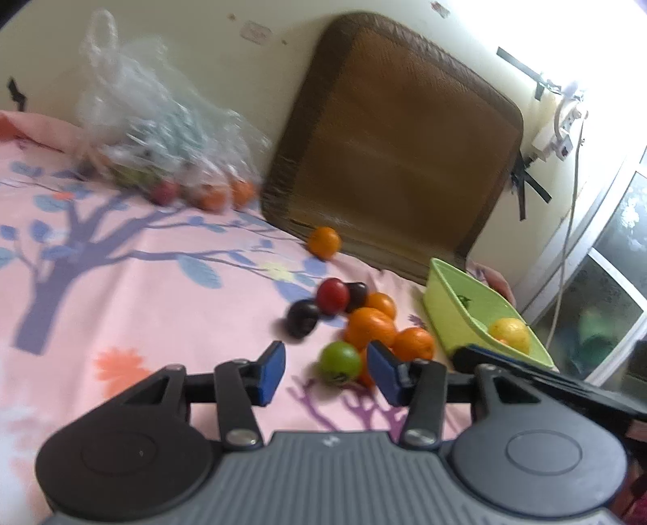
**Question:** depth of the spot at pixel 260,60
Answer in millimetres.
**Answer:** ~289 millimetres

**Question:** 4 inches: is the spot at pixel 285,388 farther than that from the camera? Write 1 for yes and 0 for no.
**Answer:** 1

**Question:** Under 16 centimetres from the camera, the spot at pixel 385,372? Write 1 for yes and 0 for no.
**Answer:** 1

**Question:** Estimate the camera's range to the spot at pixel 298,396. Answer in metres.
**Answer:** ~0.168 metres

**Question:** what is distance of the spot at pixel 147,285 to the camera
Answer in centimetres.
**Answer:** ~17.3 centimetres

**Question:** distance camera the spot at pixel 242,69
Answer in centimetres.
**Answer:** ~29.0 centimetres

